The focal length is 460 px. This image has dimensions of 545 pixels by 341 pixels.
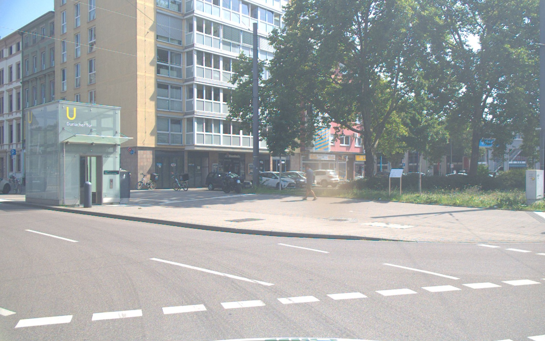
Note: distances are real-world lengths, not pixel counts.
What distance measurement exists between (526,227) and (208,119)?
102 feet

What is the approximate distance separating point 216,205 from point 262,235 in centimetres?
914

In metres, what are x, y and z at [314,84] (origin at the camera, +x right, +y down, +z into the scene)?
(3.01, -6.32, 36.61)

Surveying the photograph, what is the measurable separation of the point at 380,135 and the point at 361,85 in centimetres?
1138

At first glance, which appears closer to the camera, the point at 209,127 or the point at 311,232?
the point at 311,232

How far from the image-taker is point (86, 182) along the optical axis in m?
20.6

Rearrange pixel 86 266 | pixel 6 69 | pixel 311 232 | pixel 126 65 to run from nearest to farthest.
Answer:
pixel 86 266 → pixel 311 232 → pixel 126 65 → pixel 6 69

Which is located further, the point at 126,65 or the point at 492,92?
the point at 126,65

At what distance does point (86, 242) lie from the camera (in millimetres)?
9719

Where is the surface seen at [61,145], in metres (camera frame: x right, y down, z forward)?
(-9.07, -0.88, 19.26)

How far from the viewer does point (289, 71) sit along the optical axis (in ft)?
108

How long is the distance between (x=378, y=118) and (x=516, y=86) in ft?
44.8

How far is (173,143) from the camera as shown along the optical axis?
38.8 meters

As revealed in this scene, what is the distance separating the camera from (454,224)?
13.4m

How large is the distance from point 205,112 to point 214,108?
1321 millimetres

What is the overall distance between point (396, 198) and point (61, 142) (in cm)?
1477

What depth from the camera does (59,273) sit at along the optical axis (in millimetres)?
6572

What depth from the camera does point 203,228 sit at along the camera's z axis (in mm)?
12364

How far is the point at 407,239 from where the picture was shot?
10.6 metres

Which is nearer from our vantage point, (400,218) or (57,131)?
(400,218)

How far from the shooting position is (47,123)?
65.5 ft

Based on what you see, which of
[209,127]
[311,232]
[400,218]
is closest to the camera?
[311,232]

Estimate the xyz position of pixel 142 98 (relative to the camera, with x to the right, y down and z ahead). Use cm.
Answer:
(-1075, -528, 3648)
